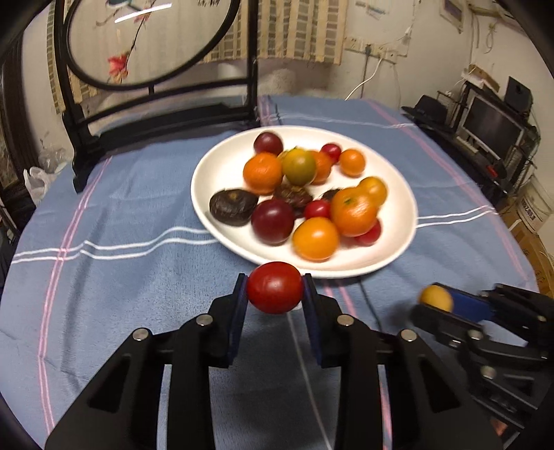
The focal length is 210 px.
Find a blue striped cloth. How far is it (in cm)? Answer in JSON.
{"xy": [121, 215], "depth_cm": 22.0}
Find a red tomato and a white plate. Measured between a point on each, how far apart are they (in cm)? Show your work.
Red tomato: at (275, 287), depth ≈ 10.5 cm
White plate: at (215, 172), depth ≈ 24.5 cm
Offset across the image ≈ 12.0 cm
Depth offset = 24.5 - 10.5 = 14.0 cm
Distance = √(offset across the image² + depth offset²) = √(12.0² + 14.0²) = 18.4 cm
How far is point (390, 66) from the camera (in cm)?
80.1
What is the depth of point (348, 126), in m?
0.41
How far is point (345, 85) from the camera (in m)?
0.90
